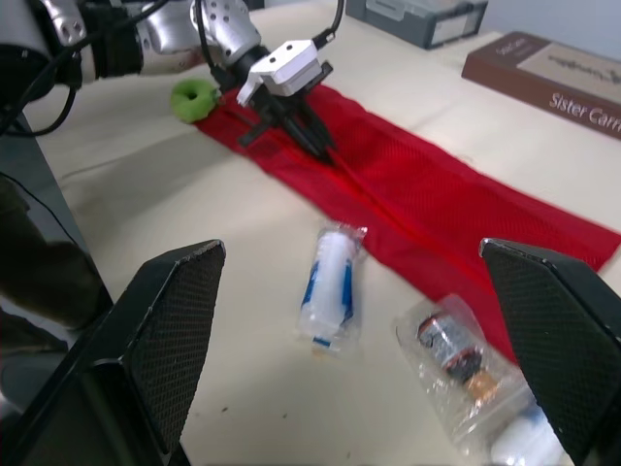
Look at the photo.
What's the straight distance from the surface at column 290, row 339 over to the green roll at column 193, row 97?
340 mm.
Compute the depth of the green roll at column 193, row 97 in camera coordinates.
474 mm.
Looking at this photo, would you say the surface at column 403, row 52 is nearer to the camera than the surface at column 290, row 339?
No.
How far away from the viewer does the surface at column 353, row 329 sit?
287 mm.
